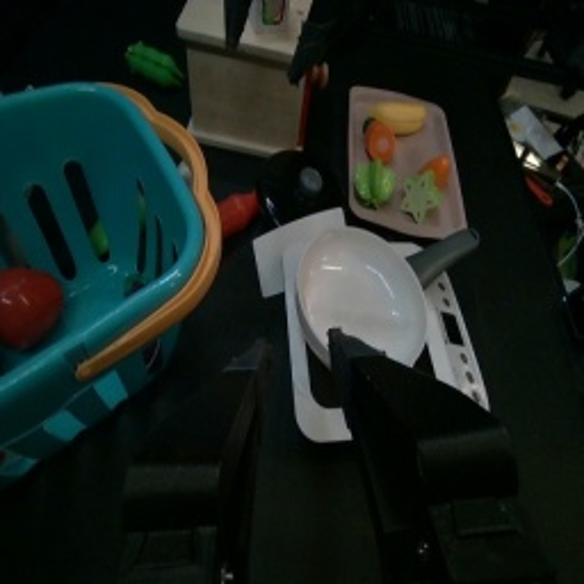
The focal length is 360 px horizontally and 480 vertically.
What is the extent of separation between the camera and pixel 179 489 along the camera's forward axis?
6.9cm

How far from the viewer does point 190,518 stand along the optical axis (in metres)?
0.07

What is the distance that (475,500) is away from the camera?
2.81 inches

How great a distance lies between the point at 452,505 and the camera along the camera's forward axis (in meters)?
0.07

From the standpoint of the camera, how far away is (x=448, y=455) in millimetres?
72
